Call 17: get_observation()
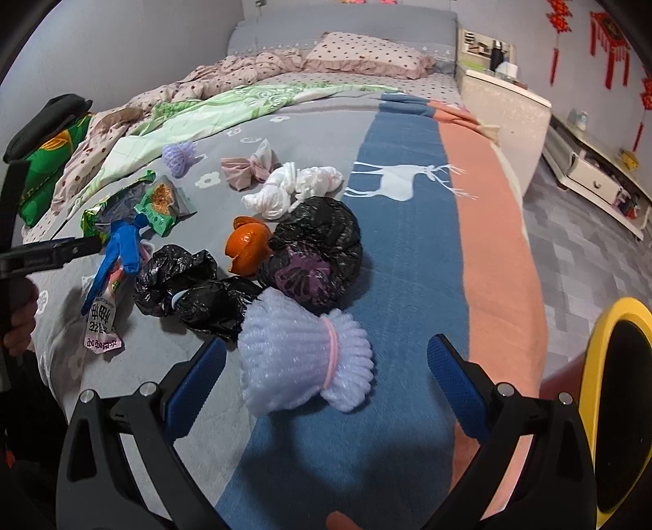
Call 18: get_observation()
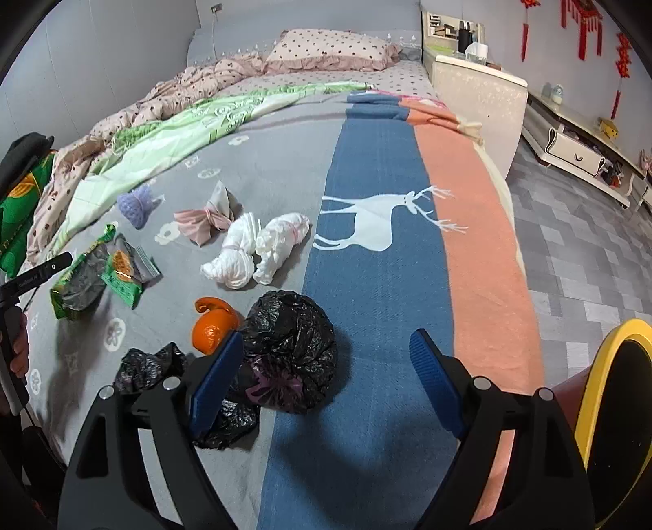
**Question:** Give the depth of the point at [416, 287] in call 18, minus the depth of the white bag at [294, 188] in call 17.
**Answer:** -2.9 inches

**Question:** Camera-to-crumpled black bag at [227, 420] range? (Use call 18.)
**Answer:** 5.5 inches

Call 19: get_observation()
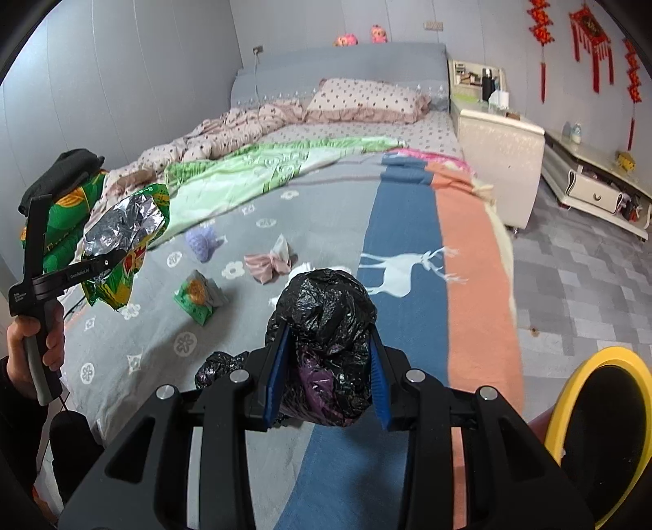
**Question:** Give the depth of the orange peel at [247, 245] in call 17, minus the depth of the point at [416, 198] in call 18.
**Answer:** -2.7 inches

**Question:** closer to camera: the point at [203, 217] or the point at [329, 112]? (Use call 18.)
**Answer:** the point at [203, 217]

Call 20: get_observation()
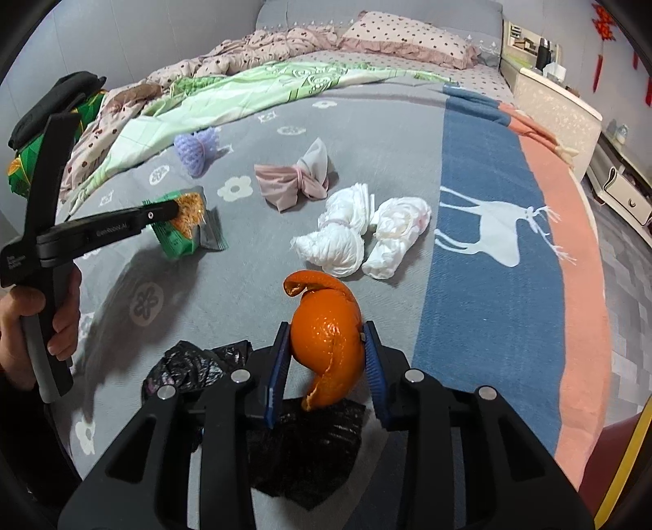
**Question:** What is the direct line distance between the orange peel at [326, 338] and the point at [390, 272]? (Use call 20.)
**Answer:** 3.3 inches

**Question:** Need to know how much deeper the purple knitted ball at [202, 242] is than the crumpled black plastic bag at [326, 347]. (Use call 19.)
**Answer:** 14.1 inches

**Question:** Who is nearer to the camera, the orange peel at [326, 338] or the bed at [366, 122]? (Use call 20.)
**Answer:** the orange peel

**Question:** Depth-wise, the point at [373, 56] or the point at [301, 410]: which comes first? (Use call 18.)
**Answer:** the point at [301, 410]

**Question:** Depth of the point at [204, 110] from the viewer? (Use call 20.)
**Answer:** 18.2 inches

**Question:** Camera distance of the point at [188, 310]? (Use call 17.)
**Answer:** 6.0 inches

